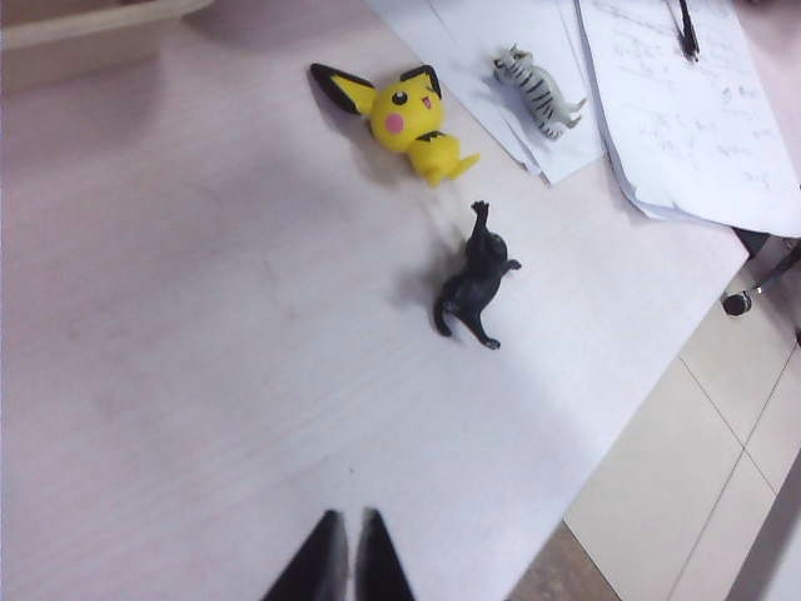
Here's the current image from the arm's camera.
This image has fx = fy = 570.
Question: Give the vertical distance between the gripper's pointing direction and the striped doll at pixel (538, 92) in the hand-mounted camera view. Report lengths in cm.
Answer: 2.9 cm up

Question: Which of these is nearer to the robot's fingertips: the black animal doll at pixel (476, 282) or the yellow doll at pixel (407, 115)?
Answer: the black animal doll

Question: find the forward offset of the striped doll at pixel (538, 92) from the fingertips along the gripper's pointing direction
Report lengths in cm.
Answer: 26.1 cm

Question: Looking at the image, is the striped doll at pixel (538, 92) situated on the gripper's left or right?
Answer: right

